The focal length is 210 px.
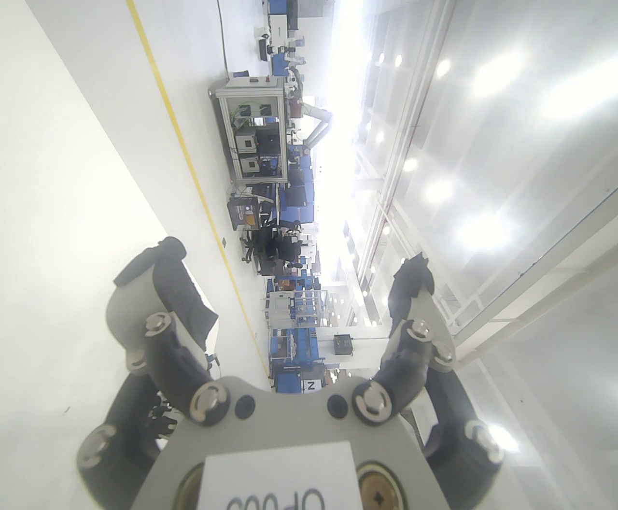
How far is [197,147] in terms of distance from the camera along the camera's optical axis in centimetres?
219.9

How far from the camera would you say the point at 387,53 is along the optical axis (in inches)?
208.13

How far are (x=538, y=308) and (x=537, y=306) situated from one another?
0.102ft

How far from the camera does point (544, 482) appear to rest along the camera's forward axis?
11.057 feet

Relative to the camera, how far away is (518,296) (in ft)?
12.072

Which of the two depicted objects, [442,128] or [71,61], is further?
[442,128]

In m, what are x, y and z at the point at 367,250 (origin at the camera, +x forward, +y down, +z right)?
(7.091, -0.081, 2.314)

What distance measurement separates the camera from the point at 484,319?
13.895 ft

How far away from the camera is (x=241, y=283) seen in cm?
365.8

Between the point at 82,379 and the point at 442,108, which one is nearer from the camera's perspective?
the point at 82,379

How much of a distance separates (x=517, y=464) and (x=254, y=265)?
5890mm

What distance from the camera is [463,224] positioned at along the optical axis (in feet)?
14.646

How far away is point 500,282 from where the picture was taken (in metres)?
4.051

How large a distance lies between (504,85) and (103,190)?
5310 mm

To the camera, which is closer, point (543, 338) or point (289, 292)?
point (543, 338)

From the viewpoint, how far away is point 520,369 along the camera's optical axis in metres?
3.903

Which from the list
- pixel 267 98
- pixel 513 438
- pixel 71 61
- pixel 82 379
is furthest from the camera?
pixel 513 438

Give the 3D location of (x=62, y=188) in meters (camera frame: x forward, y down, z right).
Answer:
(0.315, -0.095, -0.344)

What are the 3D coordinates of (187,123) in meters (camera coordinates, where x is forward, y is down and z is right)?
(1.994, -1.199, -1.020)

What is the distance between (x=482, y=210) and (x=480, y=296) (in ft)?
5.847

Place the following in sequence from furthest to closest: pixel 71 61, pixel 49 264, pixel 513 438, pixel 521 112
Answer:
1. pixel 513 438
2. pixel 521 112
3. pixel 71 61
4. pixel 49 264

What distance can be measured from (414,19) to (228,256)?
6.210 meters

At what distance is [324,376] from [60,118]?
22.303ft
